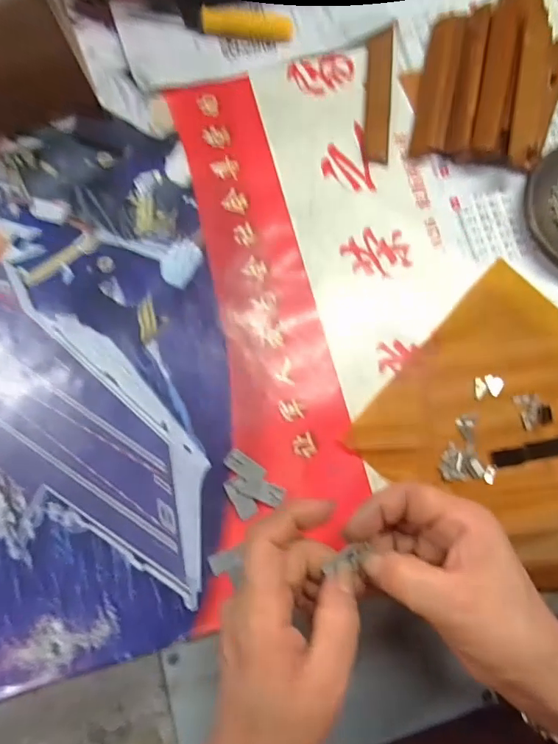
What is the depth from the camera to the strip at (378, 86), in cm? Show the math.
Edges: (380, 31), (375, 163)
Real size across the line of sight ≈ 10.6 cm
Apparent size = √((380 - 375)² + (163 - 31)²) = 132 px
Focal length ≈ 490 px
Depth = focal length · real size / apparent size = 490 · 10.6 / 132 = 39.3 cm
